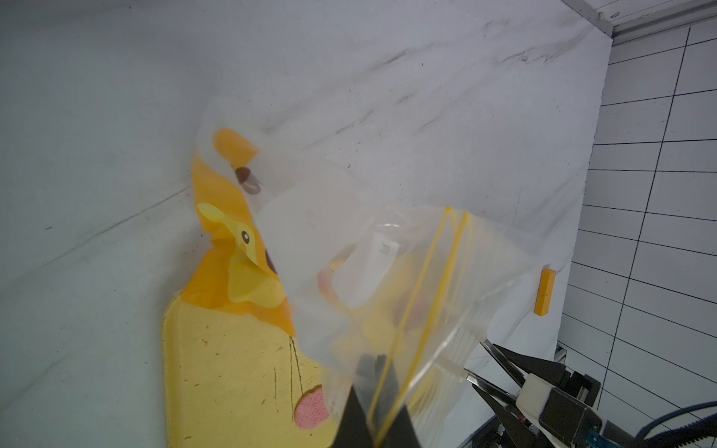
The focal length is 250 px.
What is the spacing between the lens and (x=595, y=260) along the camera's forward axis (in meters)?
0.61

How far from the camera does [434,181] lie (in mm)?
308

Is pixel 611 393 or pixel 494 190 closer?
pixel 494 190

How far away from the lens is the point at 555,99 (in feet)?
1.39

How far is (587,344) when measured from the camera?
0.63 m

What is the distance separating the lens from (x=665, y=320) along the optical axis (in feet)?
1.69

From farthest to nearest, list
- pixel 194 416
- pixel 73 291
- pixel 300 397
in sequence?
pixel 300 397
pixel 194 416
pixel 73 291

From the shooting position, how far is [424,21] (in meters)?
0.26

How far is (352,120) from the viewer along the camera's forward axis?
23.6 cm

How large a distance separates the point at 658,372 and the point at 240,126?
34.05 inches

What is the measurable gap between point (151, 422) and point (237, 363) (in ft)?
0.22

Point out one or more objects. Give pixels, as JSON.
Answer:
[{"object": "bag", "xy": [388, 271]}]

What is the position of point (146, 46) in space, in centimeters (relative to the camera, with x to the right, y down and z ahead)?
(-13.8, -10.3, 15.4)

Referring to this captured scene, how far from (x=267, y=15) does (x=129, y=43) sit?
88 millimetres

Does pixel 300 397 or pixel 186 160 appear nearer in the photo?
pixel 186 160

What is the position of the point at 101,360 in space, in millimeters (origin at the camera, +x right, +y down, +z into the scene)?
(-183, 86, 170)

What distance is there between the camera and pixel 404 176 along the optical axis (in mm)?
282

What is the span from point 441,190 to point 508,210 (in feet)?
0.54
